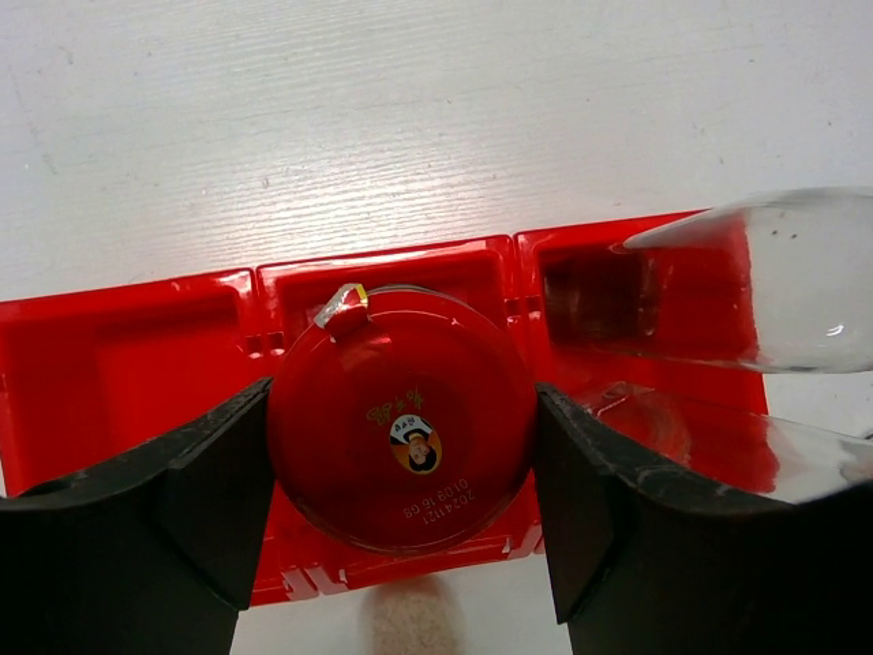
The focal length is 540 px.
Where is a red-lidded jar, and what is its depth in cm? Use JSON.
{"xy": [401, 412], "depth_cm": 12.4}
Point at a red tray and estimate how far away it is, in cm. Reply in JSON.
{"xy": [111, 367], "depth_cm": 30.1}
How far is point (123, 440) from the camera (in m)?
0.304
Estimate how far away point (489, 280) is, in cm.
25.5
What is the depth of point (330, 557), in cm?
26.1
